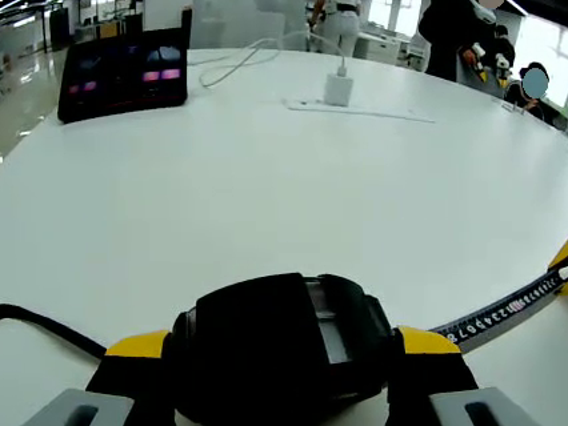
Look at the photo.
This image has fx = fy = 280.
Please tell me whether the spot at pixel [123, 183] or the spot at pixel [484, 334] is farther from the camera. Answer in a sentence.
My answer is the spot at pixel [123, 183].
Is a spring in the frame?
No.
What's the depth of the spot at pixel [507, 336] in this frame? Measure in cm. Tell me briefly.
Estimated at 14.8 cm.
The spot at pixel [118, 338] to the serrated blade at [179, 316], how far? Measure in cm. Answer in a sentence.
The camera can't see the serrated blade from here.
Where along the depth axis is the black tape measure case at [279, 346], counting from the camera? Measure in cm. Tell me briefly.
7.1 cm, roughly.
